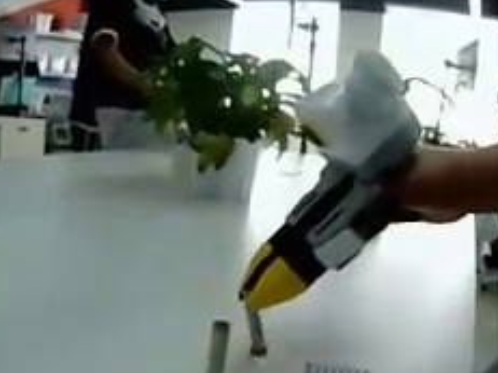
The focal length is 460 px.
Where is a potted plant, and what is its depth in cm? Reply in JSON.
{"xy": [223, 102], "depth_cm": 84.7}
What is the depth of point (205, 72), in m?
0.842
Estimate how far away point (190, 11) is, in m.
5.538
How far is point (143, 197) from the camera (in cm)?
91.2
